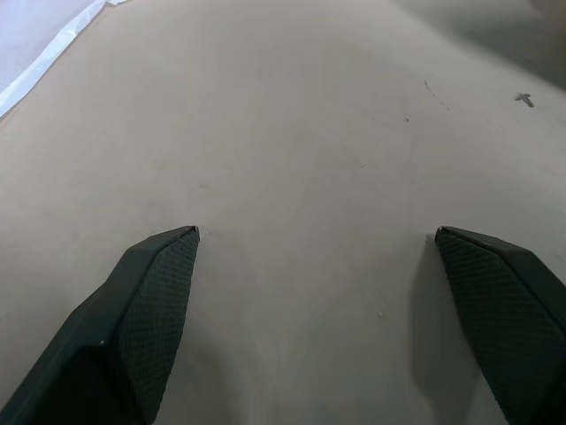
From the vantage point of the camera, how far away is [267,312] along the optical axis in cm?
9.3

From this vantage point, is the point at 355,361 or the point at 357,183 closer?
the point at 355,361

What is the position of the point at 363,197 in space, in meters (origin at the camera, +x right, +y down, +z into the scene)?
(0.026, -0.005, 0.113)

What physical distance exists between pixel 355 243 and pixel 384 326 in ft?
0.085

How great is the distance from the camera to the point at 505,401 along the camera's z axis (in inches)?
2.76

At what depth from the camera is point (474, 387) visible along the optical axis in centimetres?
8.2

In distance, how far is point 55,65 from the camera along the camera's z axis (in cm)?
15.5

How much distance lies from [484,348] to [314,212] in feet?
0.186

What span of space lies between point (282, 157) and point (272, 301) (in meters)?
0.050

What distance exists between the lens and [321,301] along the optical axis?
9.4 centimetres

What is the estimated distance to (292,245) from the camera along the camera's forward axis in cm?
10.4

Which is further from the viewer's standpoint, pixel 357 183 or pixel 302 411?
pixel 357 183

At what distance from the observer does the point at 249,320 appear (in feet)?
0.300

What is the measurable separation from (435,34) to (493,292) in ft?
0.433

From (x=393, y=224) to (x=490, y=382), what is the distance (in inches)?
1.94

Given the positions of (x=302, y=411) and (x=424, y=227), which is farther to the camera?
(x=424, y=227)

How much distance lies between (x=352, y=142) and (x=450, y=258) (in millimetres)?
54

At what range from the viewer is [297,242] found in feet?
0.344

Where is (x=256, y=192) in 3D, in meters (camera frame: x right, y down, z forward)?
(-0.009, -0.007, 0.114)

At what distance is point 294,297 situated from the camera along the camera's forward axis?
3.74 inches

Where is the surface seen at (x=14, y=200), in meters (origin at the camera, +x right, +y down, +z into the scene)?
(-0.088, -0.004, 0.114)
